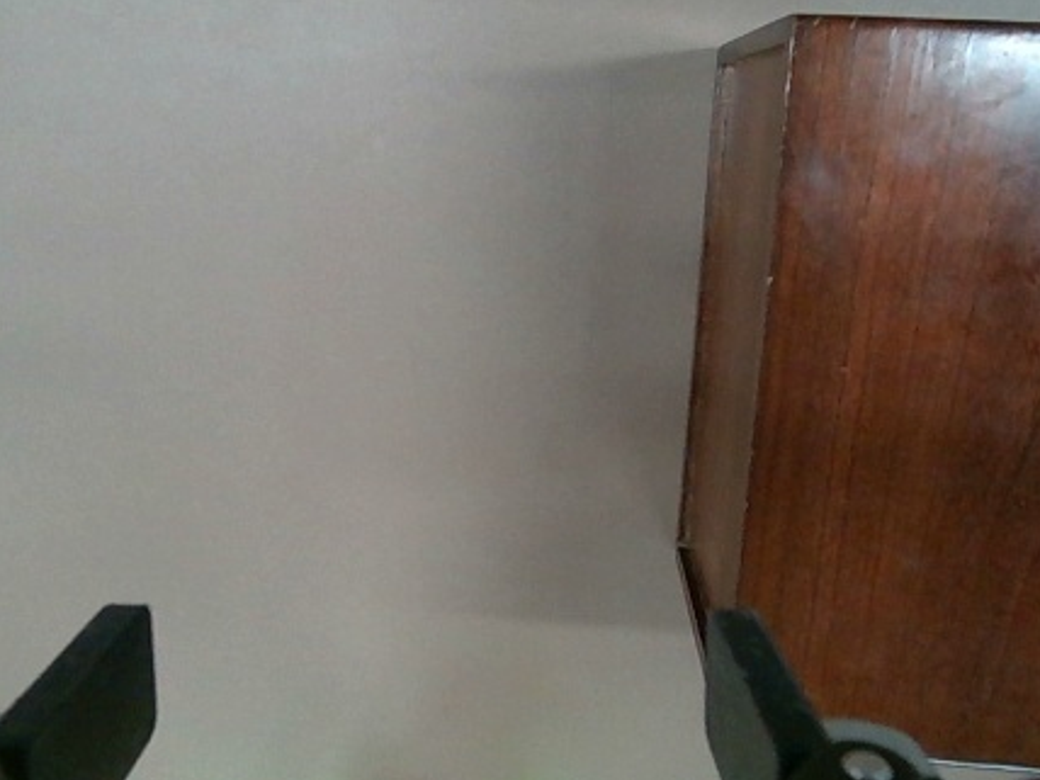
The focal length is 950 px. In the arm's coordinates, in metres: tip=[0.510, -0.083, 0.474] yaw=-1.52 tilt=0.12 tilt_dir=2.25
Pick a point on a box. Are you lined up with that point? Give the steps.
Box: pixel (1014, 414)
Going straight down, the gripper lands at: (540, 283)
Error right in the picture ≈ 0.217 m
Error up in the picture ≈ -0.030 m
Picture right, in the arm's axes = (cos(yaw), sin(yaw)) = (cos(-1.52), sin(-1.52)) = (0.051, -0.999)
Picture up, in the arm's axes = (-sin(yaw), cos(yaw)) = (0.999, 0.051)
Move = error right · picture right + error up · picture up = 0.217 · (0.051, -0.999) + (-0.030) · (0.999, 0.051) = (-0.019, -0.218) m
New position = tip + move = (0.510, -0.083) + (-0.019, -0.218) = (0.491, -0.301) m
Length of the move = √((-0.019)² + (-0.218)²) = 0.219 m
Lined up (within 0.02 m)? 0.219 ≥ 0.02, so no
